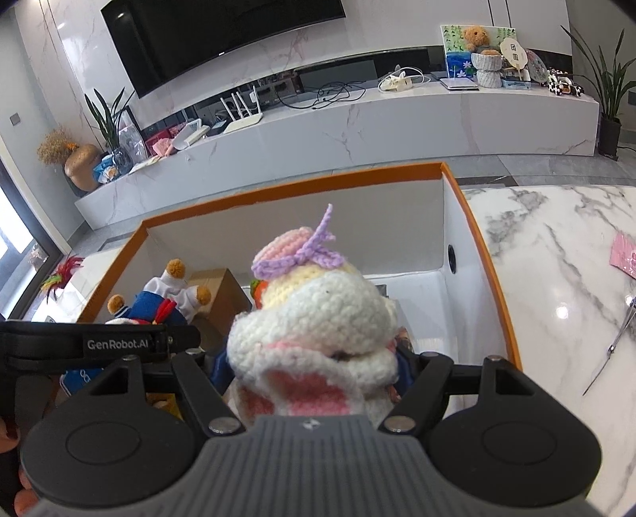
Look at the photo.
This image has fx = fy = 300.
Is it the case that the surface at (185, 216) lies farther from the camera than the surface at (236, 160)? True or false? -> false
Depth check: which is nearer the camera, the surface at (88, 112) or the surface at (419, 88)? Reply in plain English. -> The surface at (419, 88), I think.
Going by depth from the camera, is the surface at (133, 211) the nearer one relative to the surface at (439, 136)? True or false? -> false
Give the depth of the surface at (470, 282) relative to the camera. A rough figure will do. Reply in plain English. -> Maybe 6 inches.
Q: distance between the surface at (439, 136) and the surface at (133, 211)? A rough figure will do. Reply in plain English. -> It's about 74 inches.
